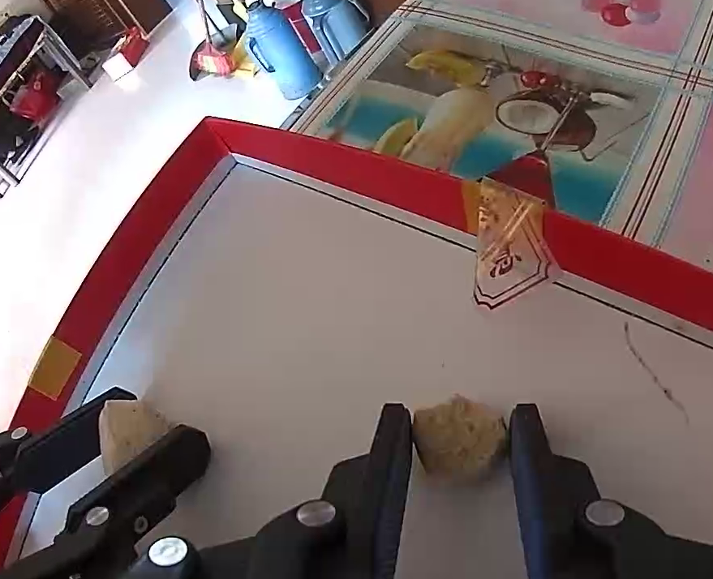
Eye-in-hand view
Prompt: For this image, determine the depth of pixel x=378, y=554.
(A) 0.07 m
(B) 0.04 m
Response: A

Prompt: How far is pixel x=590, y=104 from where the picture was taken?
(A) 0.30 m
(B) 0.17 m
Response: B

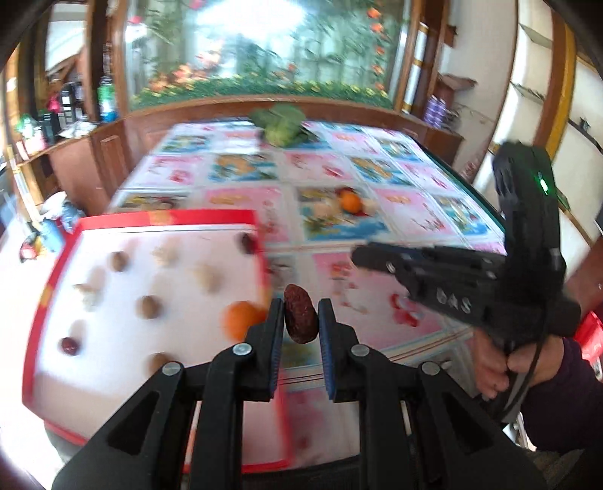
Prompt: For this image, determine the depth of pixel x=420, y=350.
(A) 0.29 m
(B) 0.19 m
Response: B

Prompt: How far is pixel x=479, y=276 from where the picture was taken?
(A) 0.10 m
(B) 0.40 m
(C) 0.20 m
(D) 0.05 m
Response: A

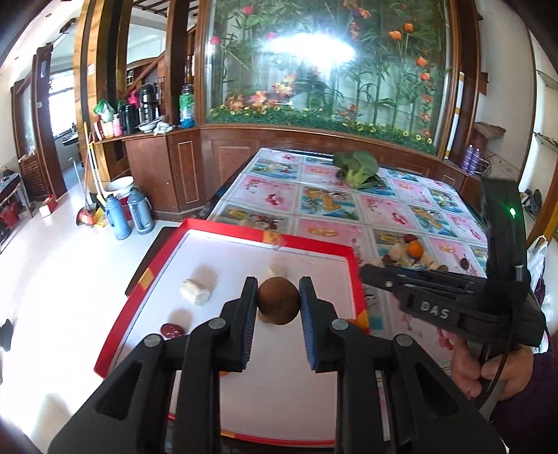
Prompt: For this image, determine the depth of pixel x=311, y=408.
(A) 0.10 m
(B) 0.15 m
Response: B

Prompt: How far is pixel x=359, y=257 from where the picture was taken?
(A) 0.20 m
(B) 0.33 m
Response: B

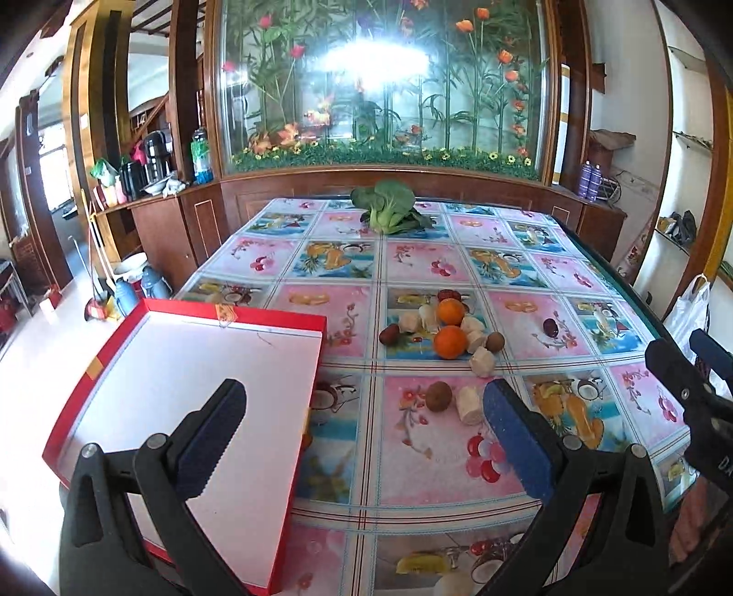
Prompt: For this image, determine the depth of pixel x=237, y=117.
(A) 2.73 m
(B) 1.76 m
(C) 1.13 m
Response: C

Prompt: How far is pixel x=233, y=185 from where the picture was taken?
(A) 1.28 m
(B) 3.24 m
(C) 2.04 m
Response: A

